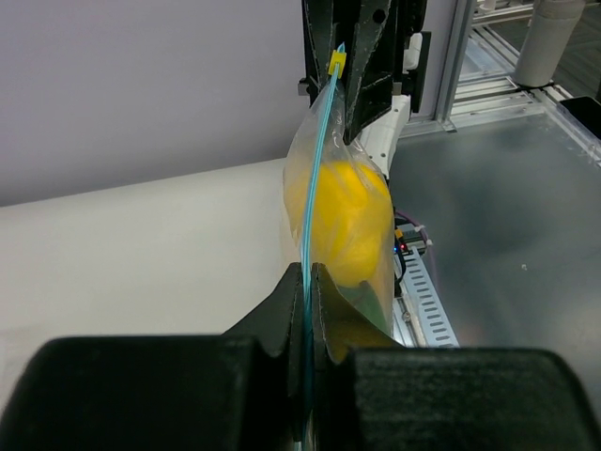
What depth does the camera see the surface at (x=155, y=420) at? I need it in millimeters. -> about 30 millimetres
Am I right that the surface at (x=444, y=335) is closer to the camera than the surface at (x=267, y=163), or not? -> yes
Which has more distance from the camera: the surface at (x=440, y=244) or the surface at (x=535, y=321)? -> the surface at (x=440, y=244)
I need to know which of the surface at (x=8, y=349) and the surface at (x=555, y=112) is farther from the camera. -> the surface at (x=555, y=112)
